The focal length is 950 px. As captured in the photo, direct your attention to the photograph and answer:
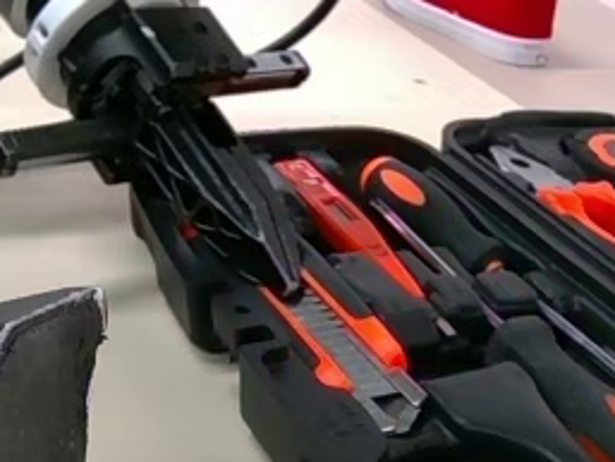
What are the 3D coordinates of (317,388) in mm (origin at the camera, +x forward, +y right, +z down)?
(272, 3, 46)

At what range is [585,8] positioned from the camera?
2.892 ft

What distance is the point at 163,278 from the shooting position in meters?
0.328

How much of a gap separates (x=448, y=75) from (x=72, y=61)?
330 millimetres

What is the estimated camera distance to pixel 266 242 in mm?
313

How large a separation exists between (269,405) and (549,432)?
0.264ft

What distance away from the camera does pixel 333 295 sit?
1.021 ft

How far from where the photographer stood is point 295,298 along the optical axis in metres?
0.309

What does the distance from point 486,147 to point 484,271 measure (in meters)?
0.134

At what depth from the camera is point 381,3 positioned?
74.3cm

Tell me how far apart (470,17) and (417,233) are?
331 mm

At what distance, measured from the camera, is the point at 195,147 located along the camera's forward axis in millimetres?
332

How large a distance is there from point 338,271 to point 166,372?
67 mm

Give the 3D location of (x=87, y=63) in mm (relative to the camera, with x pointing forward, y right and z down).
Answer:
(334, -76, -58)

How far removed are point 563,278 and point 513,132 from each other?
0.139 m

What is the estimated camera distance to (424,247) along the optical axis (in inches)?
14.03

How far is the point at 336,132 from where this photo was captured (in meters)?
0.420

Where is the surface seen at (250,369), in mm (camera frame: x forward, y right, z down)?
(271, -16, 40)
